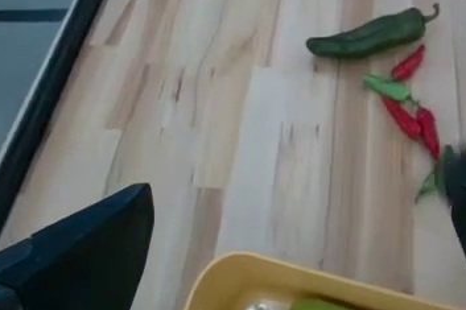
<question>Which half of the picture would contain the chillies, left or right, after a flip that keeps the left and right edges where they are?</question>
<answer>right</answer>
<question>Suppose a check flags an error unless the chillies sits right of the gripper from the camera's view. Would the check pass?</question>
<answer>yes</answer>
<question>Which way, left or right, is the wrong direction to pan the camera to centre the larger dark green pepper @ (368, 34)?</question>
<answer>left</answer>
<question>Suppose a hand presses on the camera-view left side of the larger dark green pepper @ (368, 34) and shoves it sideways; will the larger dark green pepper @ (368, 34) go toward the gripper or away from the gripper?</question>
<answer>away from the gripper</answer>
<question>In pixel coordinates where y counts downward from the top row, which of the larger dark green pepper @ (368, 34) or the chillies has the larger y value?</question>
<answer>the chillies</answer>
